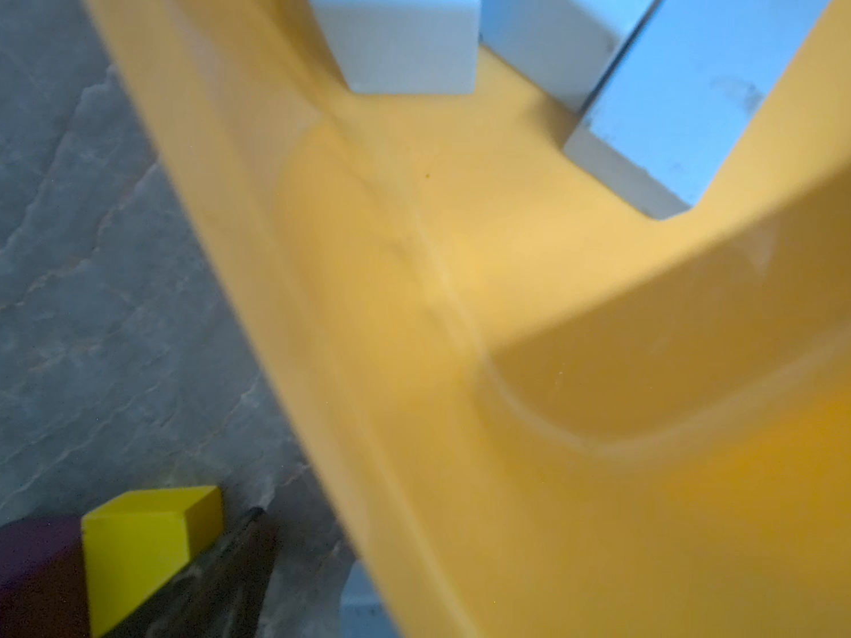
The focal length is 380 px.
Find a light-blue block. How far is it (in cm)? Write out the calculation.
Pixel: (393, 5)
Endpoints: (319, 24), (478, 24)
Apparent size = 478 - 319 = 159 px
Physical size: about 2.9 cm
Depth = focal length * physical size / apparent size = 380 * 2.9 / 159 = 6.9 cm
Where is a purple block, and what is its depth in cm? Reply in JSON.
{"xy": [5, 587], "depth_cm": 7.1}
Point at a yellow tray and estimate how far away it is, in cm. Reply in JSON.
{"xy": [632, 425], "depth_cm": 9.3}
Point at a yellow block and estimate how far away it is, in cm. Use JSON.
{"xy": [150, 530], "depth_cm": 8.4}
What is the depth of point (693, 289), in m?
0.093
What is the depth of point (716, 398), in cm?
9.2
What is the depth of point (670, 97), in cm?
8.0
